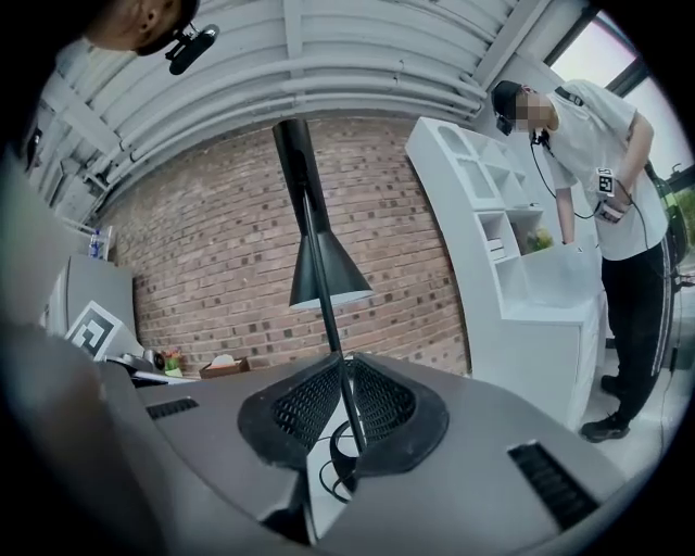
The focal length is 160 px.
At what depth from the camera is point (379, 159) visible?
968mm

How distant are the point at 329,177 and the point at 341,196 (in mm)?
154

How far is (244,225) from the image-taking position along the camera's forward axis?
809 millimetres

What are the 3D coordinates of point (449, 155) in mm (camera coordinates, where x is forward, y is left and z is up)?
(647, -514, 607)

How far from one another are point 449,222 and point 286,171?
0.873 m

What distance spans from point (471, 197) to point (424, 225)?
12.96 inches

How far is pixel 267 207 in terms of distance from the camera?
0.836m

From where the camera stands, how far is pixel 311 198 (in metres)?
0.200

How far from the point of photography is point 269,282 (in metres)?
0.780

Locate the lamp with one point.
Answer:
[325,272]

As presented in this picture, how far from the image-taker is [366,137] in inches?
39.16

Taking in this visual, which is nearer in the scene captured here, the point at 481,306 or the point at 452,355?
the point at 481,306

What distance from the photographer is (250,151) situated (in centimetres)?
88.5

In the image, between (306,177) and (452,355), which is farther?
(452,355)

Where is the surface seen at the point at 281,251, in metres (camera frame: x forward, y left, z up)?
(0.809, 0.340, 0.123)

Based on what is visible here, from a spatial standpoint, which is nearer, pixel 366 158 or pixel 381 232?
pixel 381 232

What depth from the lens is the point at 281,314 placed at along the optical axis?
0.763m

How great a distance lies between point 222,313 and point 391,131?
170.1 cm
